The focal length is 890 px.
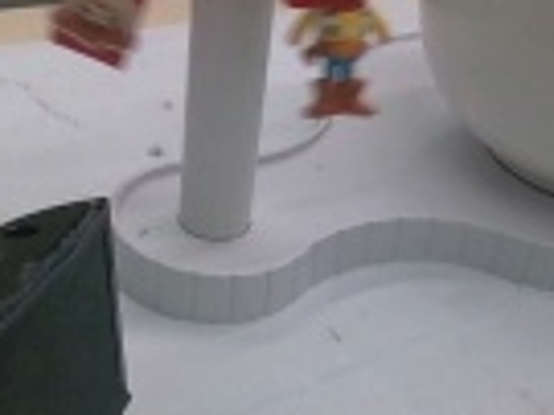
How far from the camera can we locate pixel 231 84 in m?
0.23

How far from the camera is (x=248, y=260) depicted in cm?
24.3

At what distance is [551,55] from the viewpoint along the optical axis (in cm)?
24.3

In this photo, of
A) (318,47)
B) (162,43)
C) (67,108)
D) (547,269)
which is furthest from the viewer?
(162,43)

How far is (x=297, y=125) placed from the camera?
309mm

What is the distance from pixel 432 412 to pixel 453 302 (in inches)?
1.88

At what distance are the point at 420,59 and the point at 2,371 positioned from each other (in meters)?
0.32

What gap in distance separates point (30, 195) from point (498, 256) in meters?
0.14

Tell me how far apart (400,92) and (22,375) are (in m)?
0.28

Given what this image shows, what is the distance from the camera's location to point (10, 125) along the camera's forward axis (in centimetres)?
31.3

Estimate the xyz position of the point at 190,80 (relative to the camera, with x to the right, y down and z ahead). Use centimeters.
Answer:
(-2.1, -3.2, 23.2)

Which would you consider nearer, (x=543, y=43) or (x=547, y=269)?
(x=543, y=43)

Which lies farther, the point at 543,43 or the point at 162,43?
the point at 162,43

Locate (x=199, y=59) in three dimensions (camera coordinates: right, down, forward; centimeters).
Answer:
(-1.9, -3.7, 22.7)

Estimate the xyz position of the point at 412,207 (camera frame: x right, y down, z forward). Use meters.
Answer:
(0.042, 0.000, 0.274)

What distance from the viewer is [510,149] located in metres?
0.28

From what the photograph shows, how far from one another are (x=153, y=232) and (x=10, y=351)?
0.17m

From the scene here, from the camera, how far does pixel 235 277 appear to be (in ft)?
0.78

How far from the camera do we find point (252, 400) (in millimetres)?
218

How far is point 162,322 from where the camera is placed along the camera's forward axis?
23.8 cm

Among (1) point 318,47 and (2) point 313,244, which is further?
(2) point 313,244

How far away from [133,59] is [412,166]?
0.437 feet

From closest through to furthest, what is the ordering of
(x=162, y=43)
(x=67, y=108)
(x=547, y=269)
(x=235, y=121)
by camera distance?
(x=235, y=121) → (x=547, y=269) → (x=67, y=108) → (x=162, y=43)
